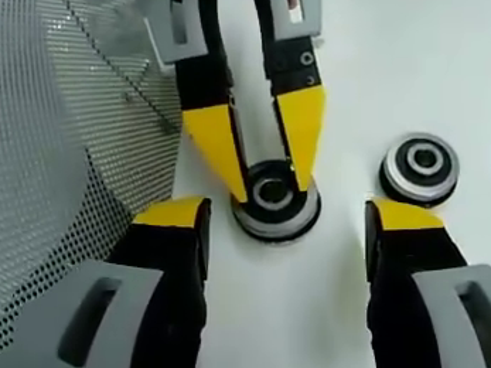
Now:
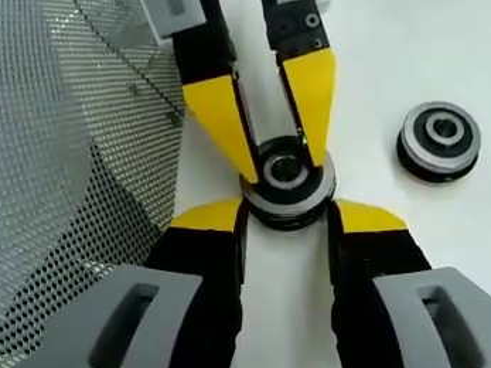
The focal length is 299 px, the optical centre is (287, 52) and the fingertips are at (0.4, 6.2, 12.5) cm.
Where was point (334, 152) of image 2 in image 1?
[319, 178]
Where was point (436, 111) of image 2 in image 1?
[418, 141]
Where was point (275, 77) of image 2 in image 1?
[268, 104]
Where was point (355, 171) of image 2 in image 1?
[339, 195]
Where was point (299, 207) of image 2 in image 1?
[284, 226]
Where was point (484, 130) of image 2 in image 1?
[462, 160]
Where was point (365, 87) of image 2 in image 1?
[352, 115]
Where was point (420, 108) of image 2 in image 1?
[403, 138]
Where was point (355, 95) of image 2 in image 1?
[343, 123]
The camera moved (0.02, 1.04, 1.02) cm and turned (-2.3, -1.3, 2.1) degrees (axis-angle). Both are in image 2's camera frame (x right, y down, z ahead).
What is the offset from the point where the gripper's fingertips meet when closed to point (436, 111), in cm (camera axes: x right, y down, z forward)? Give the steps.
Same point in image 1: (418, 141)
Lens distortion: too large to triangulate
Depth by eye ~ 13.6 cm
Right of the camera ~ 7.5 cm
Down from the camera ~ 3.0 cm
Offset = (right, down, depth) - fingertips = (7.5, 3.0, 13.6) - (0.4, 6.2, 12.5) = (7.1, -3.2, 1.1) cm
Would closing now pinch that exact spot? no
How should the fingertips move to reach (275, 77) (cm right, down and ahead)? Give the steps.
Same point in image 1: (268, 104)
Lens distortion: too large to triangulate
Depth by eye ~ 19.9 cm
Right of the camera = (x - centre x) * depth / focal length = (275 - 287) * 19.9 / 299 = -0.8 cm
Down from the camera = (y - centre y) * depth / focal length = (77 - 52) * 19.9 / 299 = 1.7 cm
Offset = (right, down, depth) - fingertips = (-0.8, 1.7, 19.9) - (0.4, 6.2, 12.5) = (-1.2, -4.5, 7.4) cm
Would closing now pinch that exact spot? no
